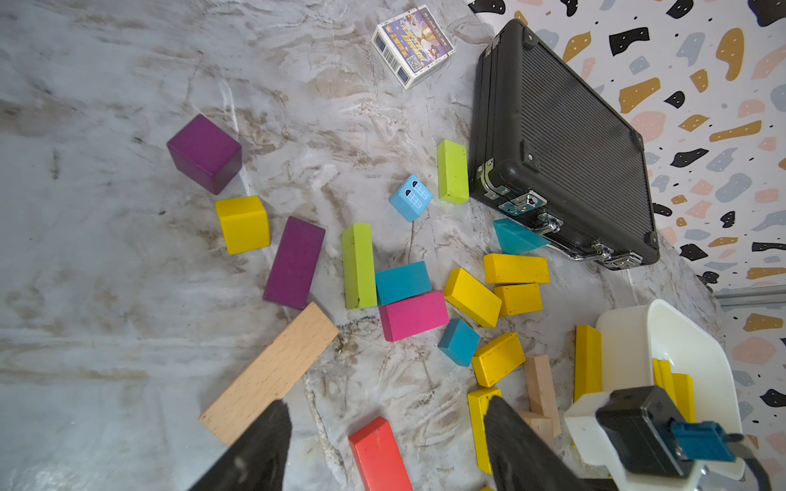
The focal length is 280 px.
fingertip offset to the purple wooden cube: 11.4 centimetres to the left / 6.4 centimetres up / 11.7 centimetres forward
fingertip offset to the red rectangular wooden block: 0.7 centimetres to the left / 11.9 centimetres down / 5.2 centimetres forward
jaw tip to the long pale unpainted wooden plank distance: 11.2 centimetres
